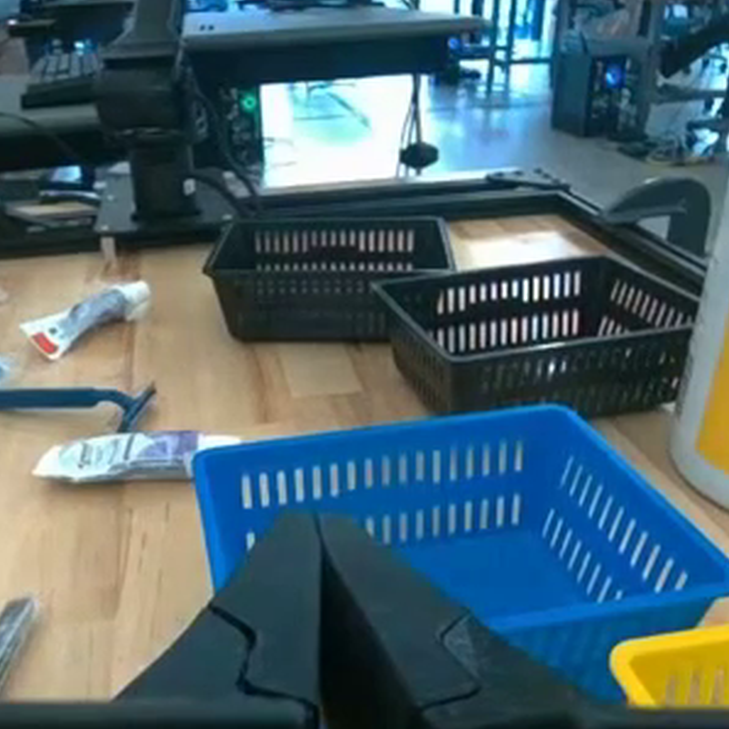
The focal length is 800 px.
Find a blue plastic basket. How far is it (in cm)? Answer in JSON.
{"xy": [502, 497], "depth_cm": 32.7}
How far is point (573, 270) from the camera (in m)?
0.48
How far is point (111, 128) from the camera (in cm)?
68.2
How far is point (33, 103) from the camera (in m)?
1.04
